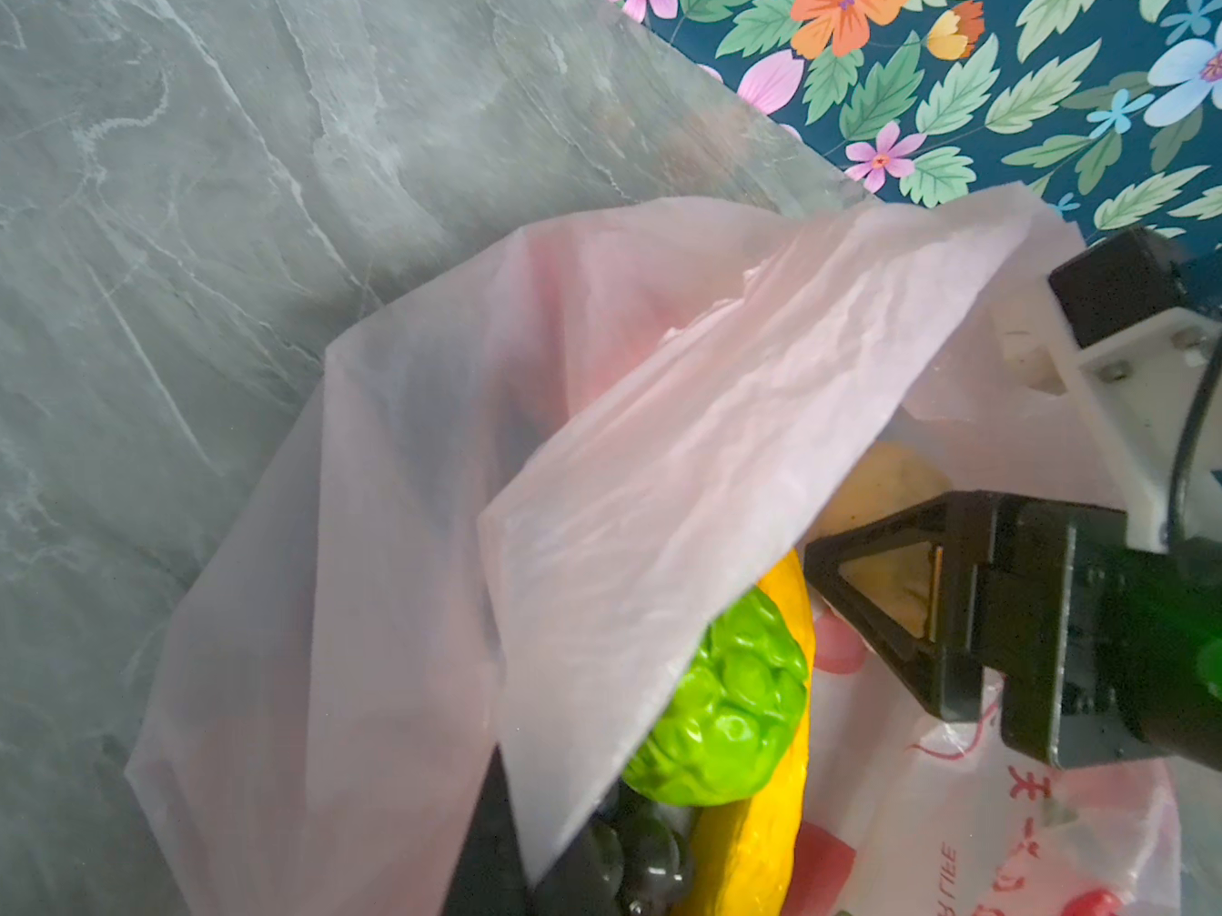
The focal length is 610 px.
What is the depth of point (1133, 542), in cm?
16.7
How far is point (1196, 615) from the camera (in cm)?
15.3
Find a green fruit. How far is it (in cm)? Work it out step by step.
Pixel: (709, 754)
Endpoints: (679, 805), (785, 624)
Apparent size = √((785 - 679)² + (805 - 624)²) = 210 px
True size ≈ 5.5 cm
Depth = focal length · true size / apparent size = 610 · 5.5 / 210 = 16.0 cm
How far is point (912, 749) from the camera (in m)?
0.23
